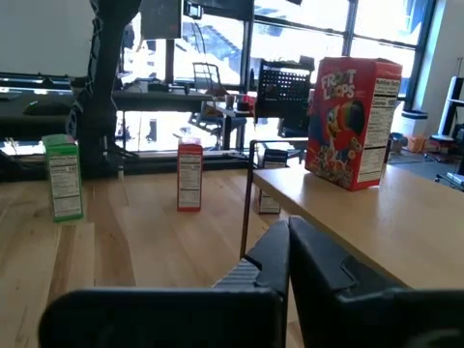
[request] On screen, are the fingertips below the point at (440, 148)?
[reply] Yes.
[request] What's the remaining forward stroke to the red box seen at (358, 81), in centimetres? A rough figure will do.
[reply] 21 cm.
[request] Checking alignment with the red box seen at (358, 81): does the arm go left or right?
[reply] Right.
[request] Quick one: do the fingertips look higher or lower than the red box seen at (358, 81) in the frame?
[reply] Lower.
